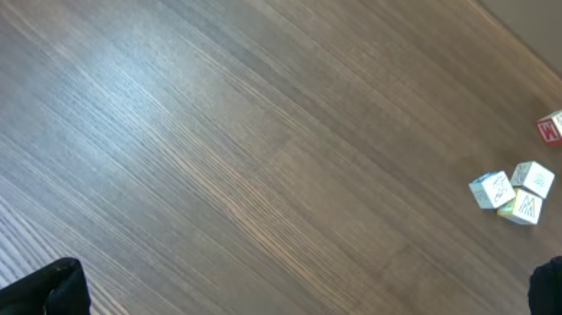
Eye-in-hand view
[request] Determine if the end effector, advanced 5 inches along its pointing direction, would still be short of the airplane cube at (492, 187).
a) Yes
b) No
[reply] a)
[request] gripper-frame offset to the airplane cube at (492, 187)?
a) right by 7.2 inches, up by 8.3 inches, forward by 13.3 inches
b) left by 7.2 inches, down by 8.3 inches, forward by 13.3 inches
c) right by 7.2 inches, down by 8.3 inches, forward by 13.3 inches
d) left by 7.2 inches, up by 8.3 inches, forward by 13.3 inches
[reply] c)
